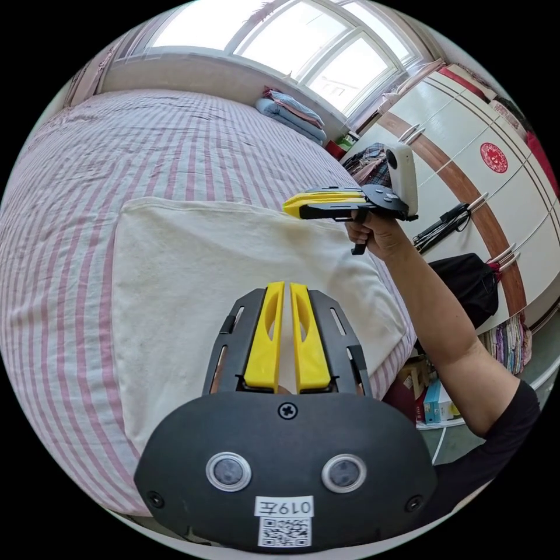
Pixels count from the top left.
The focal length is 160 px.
Operator: distance camera the spot at x=141, y=245
Robot: approx. 21.4 cm
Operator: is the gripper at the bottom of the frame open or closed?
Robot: It's nearly closed, with only a narrow gap between the yellow fingers.
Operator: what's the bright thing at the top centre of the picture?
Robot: a window
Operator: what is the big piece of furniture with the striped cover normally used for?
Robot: sleeping on
Operator: Going by depth from the camera, is the spot at x=198, y=280 the nearer one relative to the spot at x=320, y=156?
Robot: yes
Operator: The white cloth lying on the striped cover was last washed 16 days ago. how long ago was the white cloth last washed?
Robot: It was last washed 16 days ago.
